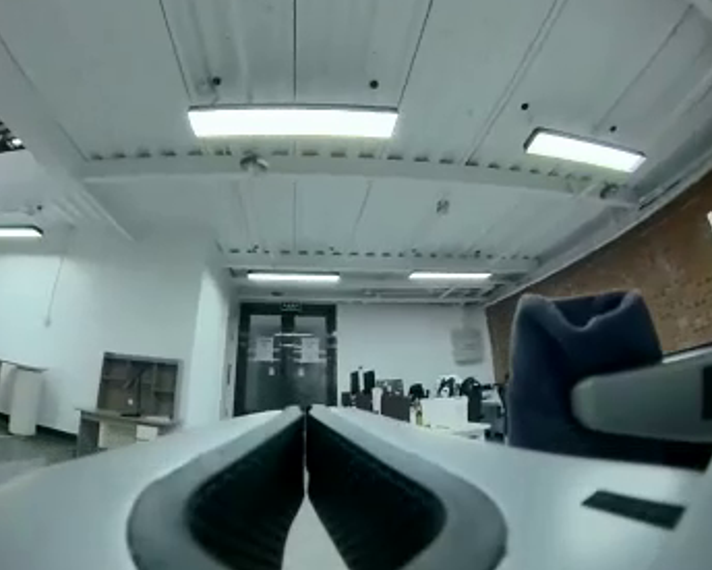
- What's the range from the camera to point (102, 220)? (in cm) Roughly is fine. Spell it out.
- two hundred ninety-three centimetres
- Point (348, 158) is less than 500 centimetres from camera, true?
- yes
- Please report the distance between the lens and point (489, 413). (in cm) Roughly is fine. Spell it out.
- five hundred eleven centimetres
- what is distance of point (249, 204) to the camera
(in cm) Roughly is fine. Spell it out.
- two hundred ninety-seven centimetres
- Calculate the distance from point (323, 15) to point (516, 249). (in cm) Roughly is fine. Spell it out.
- four hundred twenty-five centimetres
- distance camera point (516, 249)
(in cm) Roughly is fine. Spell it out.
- four hundred fifty-seven centimetres
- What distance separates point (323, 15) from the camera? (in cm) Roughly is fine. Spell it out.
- one hundred thirty-one centimetres
